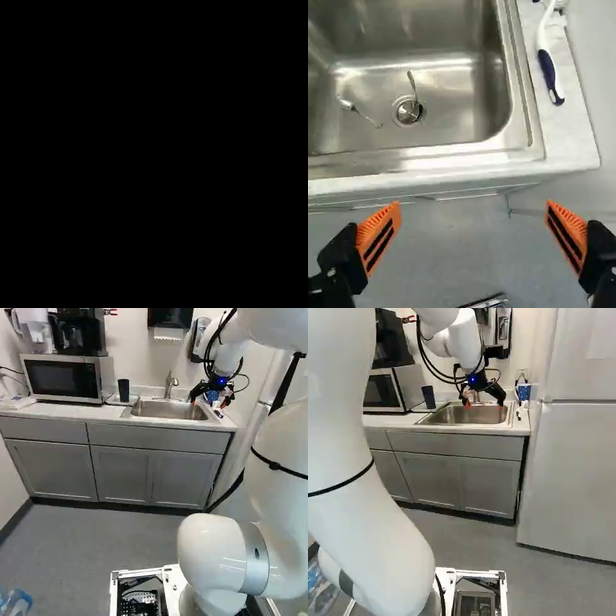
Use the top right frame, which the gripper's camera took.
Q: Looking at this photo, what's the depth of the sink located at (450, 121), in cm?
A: 58.2 cm.
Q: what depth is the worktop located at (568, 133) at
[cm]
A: 32.7 cm.
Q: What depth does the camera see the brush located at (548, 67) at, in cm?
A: 34.1 cm.
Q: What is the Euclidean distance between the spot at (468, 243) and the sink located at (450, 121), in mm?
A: 846 mm.
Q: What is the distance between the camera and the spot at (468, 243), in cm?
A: 110.9 cm.
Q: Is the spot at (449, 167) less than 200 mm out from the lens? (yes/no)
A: No.
